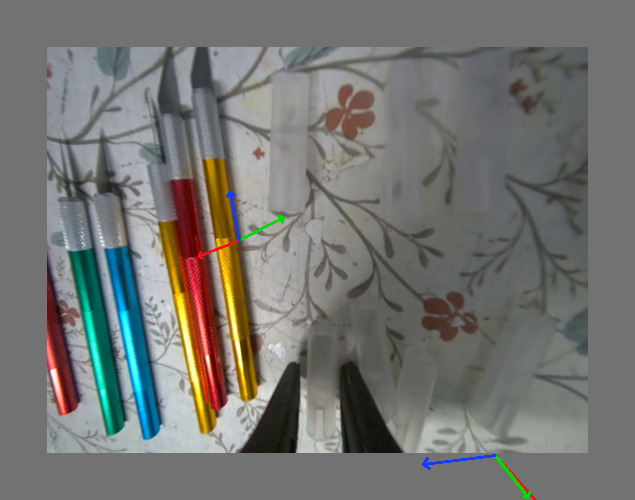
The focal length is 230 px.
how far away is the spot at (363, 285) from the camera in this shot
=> Roughly 8.6 cm
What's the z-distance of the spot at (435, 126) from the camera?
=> Roughly 7.0 cm
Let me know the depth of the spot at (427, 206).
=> Roughly 7.6 cm
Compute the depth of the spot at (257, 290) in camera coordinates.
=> Roughly 9.5 cm
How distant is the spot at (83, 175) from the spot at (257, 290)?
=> Roughly 8.8 cm
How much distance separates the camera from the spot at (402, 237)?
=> Roughly 8.0 cm
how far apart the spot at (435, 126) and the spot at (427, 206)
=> Roughly 2.3 cm
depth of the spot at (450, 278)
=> Roughly 8.0 cm
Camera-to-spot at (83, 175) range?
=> Roughly 10.0 cm
